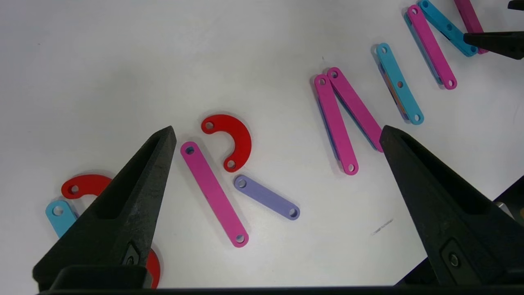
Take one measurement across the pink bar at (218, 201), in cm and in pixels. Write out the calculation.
Real size ≈ 13.1 cm
Edge pixels: (185, 143), (243, 245)
Size in pixels = √((243 − 185)² + (245 − 143)²) = 117 px
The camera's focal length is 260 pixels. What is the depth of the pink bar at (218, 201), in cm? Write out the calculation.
Distance = focal length × real size ÷ size in pixels = 260 × 13.1 ÷ 117 = 29.1 cm
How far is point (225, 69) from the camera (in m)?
0.311
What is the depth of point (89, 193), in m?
0.266
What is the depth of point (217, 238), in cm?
29.7
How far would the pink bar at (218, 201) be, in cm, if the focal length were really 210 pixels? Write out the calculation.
Distance = focal length × real size ÷ size in pixels = 210 × 13.1 ÷ 117 = 23.5 cm
